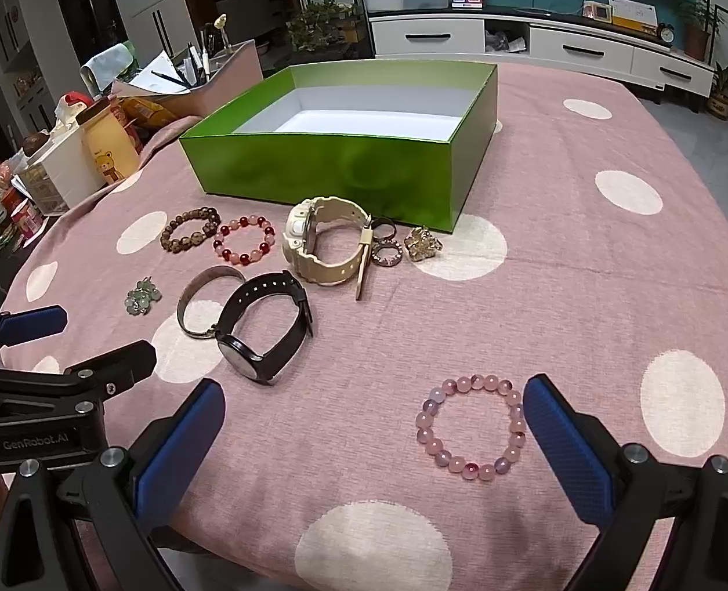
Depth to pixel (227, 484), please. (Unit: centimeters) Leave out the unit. 16.4
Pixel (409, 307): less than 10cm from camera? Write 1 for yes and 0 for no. 0
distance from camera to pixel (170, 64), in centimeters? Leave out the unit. 51.8
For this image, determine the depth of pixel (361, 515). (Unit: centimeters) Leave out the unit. 14.7
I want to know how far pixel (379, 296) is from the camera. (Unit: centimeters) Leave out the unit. 22.8
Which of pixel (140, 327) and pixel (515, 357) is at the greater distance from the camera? pixel (140, 327)
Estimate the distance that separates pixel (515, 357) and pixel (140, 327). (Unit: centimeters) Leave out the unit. 27.2
